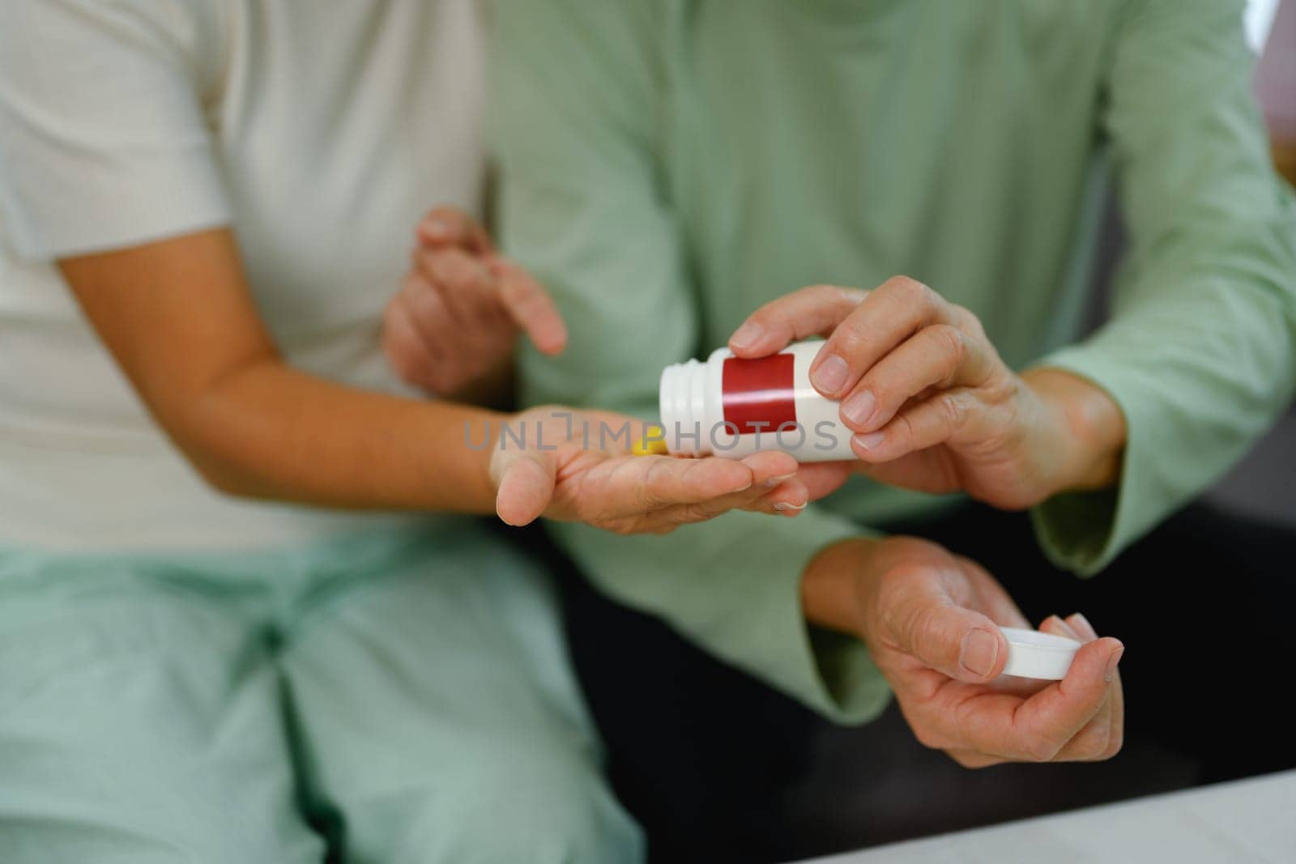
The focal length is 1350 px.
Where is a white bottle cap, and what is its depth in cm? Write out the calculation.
Position in the image: (1038, 654)
Opposite edges: (1008, 649), (1072, 658)
Size in pixels = sqrt((1072 - 1008)^2 + (658 - 649)^2) = 65 px
Actual size: about 2.6 cm
Depth = focal length * actual size / size in pixels = 1350 * 2.6 / 65 = 54.0 cm
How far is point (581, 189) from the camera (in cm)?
81.5
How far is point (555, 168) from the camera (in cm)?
81.6
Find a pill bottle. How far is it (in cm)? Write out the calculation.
Position in the image: (751, 408)
Opposite edges: (660, 397), (839, 419)
Size in pixels = sqrt((839 - 660)^2 + (419 - 397)^2) = 180 px
Actual size: about 7.4 cm
Depth = focal length * actual size / size in pixels = 1350 * 7.4 / 180 = 55.5 cm
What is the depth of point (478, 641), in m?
0.821
